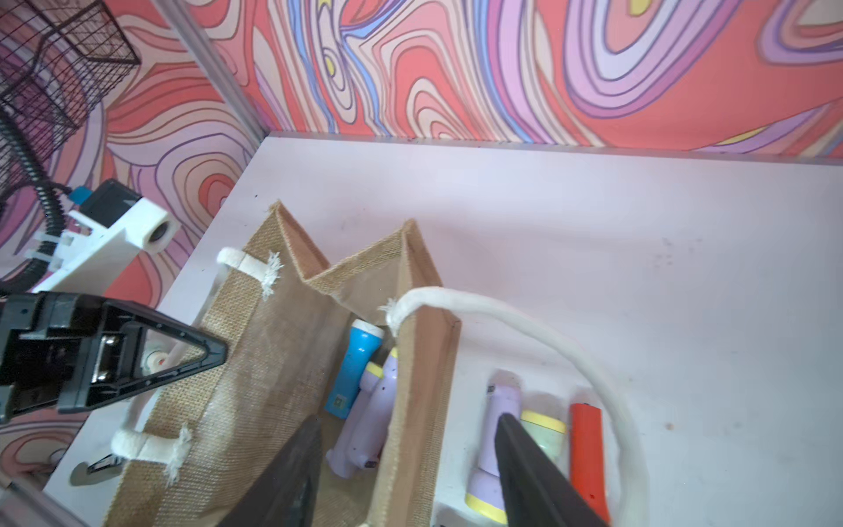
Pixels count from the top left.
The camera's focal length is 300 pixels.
Q: Are my jaws positioned on the right of the blue flashlight at column 354, row 374?
A: Yes
Q: Is the gripper located right or left of the lilac flashlight at column 372, row 411 in the camera view?
A: Right
